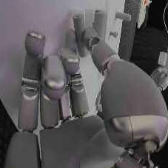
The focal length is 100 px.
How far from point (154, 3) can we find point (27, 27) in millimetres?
2778

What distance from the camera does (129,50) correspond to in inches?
23.28

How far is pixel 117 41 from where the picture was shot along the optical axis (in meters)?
0.33

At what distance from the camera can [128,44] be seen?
1.694 feet

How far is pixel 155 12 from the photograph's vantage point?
5.735 ft

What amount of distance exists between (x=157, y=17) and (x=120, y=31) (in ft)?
8.21

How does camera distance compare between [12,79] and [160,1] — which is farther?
[160,1]

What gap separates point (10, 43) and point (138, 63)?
1473 mm

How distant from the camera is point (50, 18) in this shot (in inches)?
4.05

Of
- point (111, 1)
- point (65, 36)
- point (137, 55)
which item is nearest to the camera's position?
point (65, 36)

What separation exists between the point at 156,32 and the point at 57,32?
249.2cm

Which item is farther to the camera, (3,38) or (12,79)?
(12,79)

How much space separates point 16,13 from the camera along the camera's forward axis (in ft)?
0.23

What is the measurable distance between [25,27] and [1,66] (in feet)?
0.13

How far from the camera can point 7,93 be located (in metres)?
0.09

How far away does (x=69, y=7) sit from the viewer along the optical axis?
0.384 feet

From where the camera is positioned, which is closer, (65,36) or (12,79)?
(12,79)

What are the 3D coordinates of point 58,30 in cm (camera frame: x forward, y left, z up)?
(11.9, 3.5, 5.6)

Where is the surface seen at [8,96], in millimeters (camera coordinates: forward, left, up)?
(95, 86, -15)

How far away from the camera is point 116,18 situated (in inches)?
10.11

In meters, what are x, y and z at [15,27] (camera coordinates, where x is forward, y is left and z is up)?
(0.076, 0.069, 0.041)

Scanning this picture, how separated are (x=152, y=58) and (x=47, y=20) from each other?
163.9 centimetres

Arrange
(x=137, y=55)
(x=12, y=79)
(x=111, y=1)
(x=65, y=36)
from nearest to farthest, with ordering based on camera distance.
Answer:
(x=12, y=79) < (x=65, y=36) < (x=111, y=1) < (x=137, y=55)
